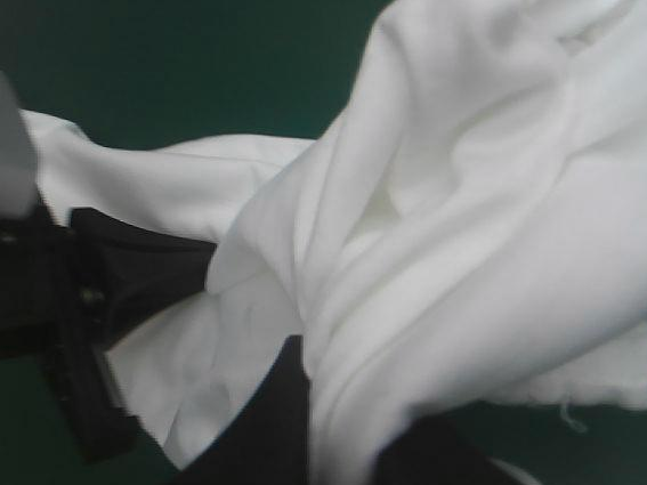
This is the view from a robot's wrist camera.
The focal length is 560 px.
The point at x=228, y=10 is less than 700 mm from camera, true? Return a boolean.
True

Distance of the point at x=324, y=395 from camera < 39 mm? Return a boolean.
False

Work out how far the point at x=324, y=395 is from the point at x=278, y=423.
11 mm.

whether the point at x=633, y=454 is farther from the viewer than the point at x=10, y=42
Return a boolean.
False

From the camera, how far is the point at x=576, y=461?
216 mm.

depth of the point at x=278, y=423
84 mm.

Distance from the point at x=10, y=42 to the point at x=576, y=461?
495 mm.

What distance separates the point at x=274, y=385 from the camera?
96 mm.

